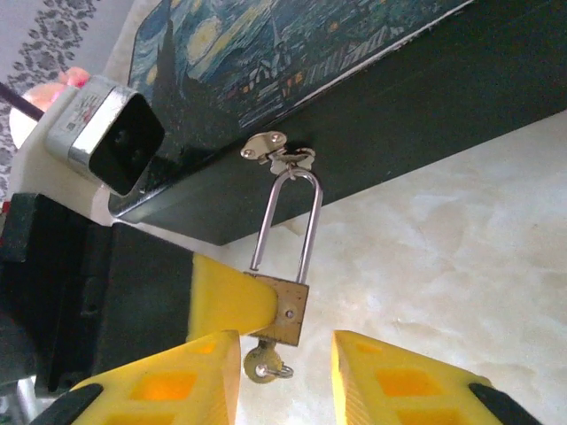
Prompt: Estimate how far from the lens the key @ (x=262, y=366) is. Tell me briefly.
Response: Approximately 14.2 cm.

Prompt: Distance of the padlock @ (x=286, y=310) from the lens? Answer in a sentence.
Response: The padlock @ (x=286, y=310) sits about 14.4 cm away.

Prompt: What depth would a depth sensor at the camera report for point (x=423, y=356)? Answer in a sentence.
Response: It's roughly 7.4 cm from the lens.

